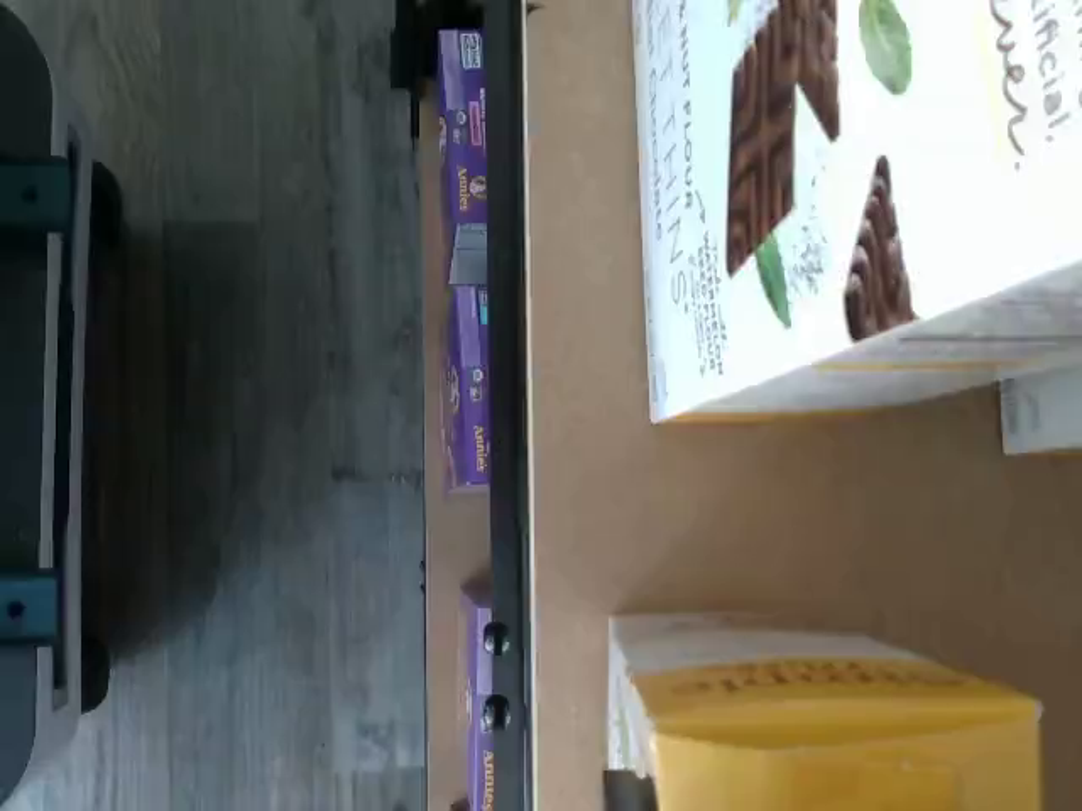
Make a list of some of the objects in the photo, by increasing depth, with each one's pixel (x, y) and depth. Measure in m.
1. white snack box: [847, 205]; 0.139 m
2. white snack box: [1040, 411]; 0.250 m
3. gray plastic cart: [53, 193]; 0.592 m
4. purple box: [480, 762]; 0.684 m
5. purple box: [467, 396]; 0.704 m
6. purple box: [460, 61]; 0.721 m

